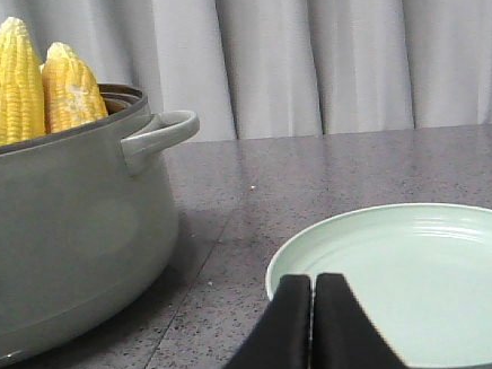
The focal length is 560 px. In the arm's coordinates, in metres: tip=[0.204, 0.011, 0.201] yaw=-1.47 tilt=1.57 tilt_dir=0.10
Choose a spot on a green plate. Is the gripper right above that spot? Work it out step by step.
Green plate: at (439, 283)
Spot straight below the gripper: below the image
Offset right in the image ≈ 0.080 m
Offset up in the image ≈ 0.218 m
Image right, in the arm's axes = (cos(yaw), sin(yaw)) = (cos(-1.47), sin(-1.47)) = (0.101, -0.995)
Image up, in the arm's axes = (-sin(yaw), cos(yaw)) = (0.995, 0.101)
Move = offset right * image right + offset up * image up = 0.080 * (0.101, -0.995) + 0.218 * (0.995, 0.101) = (0.225, -0.058) m
New position = tip + move = (0.204, 0.011) + (0.225, -0.058) = (0.429, -0.047) m
Length of the move = sqrt(0.225^2 + (-0.058)^2) = 0.232 m
Lined up (within 0.02 m)? 0.232 >= 0.02, so no
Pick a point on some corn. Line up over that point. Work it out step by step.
Corn: at (19, 86)
Spot straight below the gripper: below the image
Offset right in the image ≈ -0.196 m
Offset up in the image ≈ 0.283 m
Image right, in the arm's axes = (cos(yaw), sin(yaw)) = (cos(-1.47), sin(-1.47)) = (0.101, -0.995)
Image up, in the arm's axes = (-sin(yaw), cos(yaw)) = (0.995, 0.101)
Move = offset right * image right + offset up * image up = -0.196 * (0.101, -0.995) + 0.283 * (0.995, 0.101) = (0.262, 0.224) m
New position = tip + move = (0.204, 0.011) + (0.262, 0.224) = (0.466, 0.235) m
Length of the move = sqrt(0.262^2 + 0.224^2) = 0.345 m
Lined up to begin with (within 0.02 m)? 0.345 >= 0.02, so no
